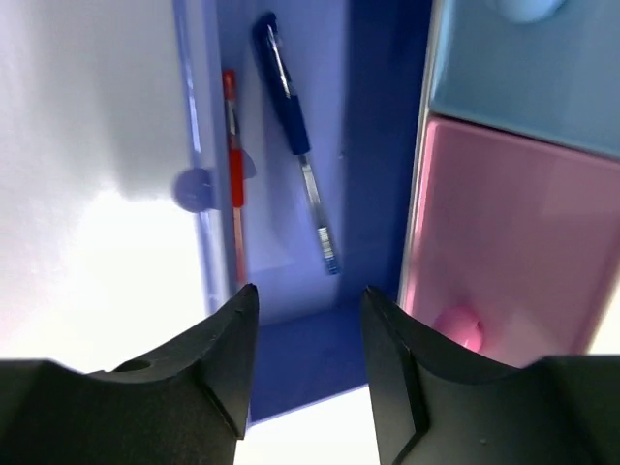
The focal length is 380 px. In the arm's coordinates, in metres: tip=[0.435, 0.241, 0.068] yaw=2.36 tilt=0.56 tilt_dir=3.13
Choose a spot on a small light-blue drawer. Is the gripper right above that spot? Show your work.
Small light-blue drawer: pixel (523, 58)
Spot straight below the gripper: (251, 215)
Error right in the image ~ 0.047 m
Error up in the image ~ 0.083 m
Image right, in the arm's axes = (cos(yaw), sin(yaw)) = (cos(2.36), sin(2.36)) = (-0.710, 0.704)
Image up, in the arm's axes = (-sin(yaw), cos(yaw)) = (-0.704, -0.710)
Move = error right * image right + error up * image up = 0.047 * (-0.710, 0.704) + 0.083 * (-0.704, -0.710) = (-0.092, -0.026) m
Goal = tip + move = (0.435, 0.241) + (-0.092, -0.026) = (0.343, 0.215) m
Distance to move = sqrt((-0.092)**2 + (-0.026)**2) = 0.096 m
Lined up (within 0.02 m)? 0.096 >= 0.02, so no
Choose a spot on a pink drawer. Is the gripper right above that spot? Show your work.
Pink drawer: pixel (504, 223)
Spot straight below the gripper: (251, 215)
Error right in the image ~ 0.047 m
Error up in the image ~ 0.038 m, ignoring height (the point only appears below the landing spot because of the viewpoint)
Image right, in the arm's axes = (cos(yaw), sin(yaw)) = (cos(2.36), sin(2.36)) = (-0.710, 0.704)
Image up, in the arm's axes = (-sin(yaw), cos(yaw)) = (-0.704, -0.710)
Move = error right * image right + error up * image up = 0.047 * (-0.710, 0.704) + 0.038 * (-0.704, -0.710) = (-0.060, 0.006) m
Goal = tip + move = (0.435, 0.241) + (-0.060, 0.006) = (0.375, 0.247) m
Distance to move = sqrt((-0.060)**2 + 0.006**2) = 0.060 m
Lined up (within 0.02 m)? 0.060 >= 0.02, so no
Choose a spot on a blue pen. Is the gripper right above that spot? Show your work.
Blue pen: pixel (298, 160)
Spot straight below the gripper: (251, 215)
Error right in the image ~ 0.029 m
Error up in the image ~ 0.029 m
Image right, in the arm's axes = (cos(yaw), sin(yaw)) = (cos(2.36), sin(2.36)) = (-0.710, 0.704)
Image up, in the arm's axes = (-sin(yaw), cos(yaw)) = (-0.704, -0.710)
Move = error right * image right + error up * image up = 0.029 * (-0.710, 0.704) + 0.029 * (-0.704, -0.710) = (-0.041, 0.000) m
Goal = tip + move = (0.435, 0.241) + (-0.041, 0.000) = (0.394, 0.241) m
Distance to move = sqrt((-0.041)**2 + 0.000**2) = 0.041 m
Lined up (within 0.02 m)? 0.041 >= 0.02, so no
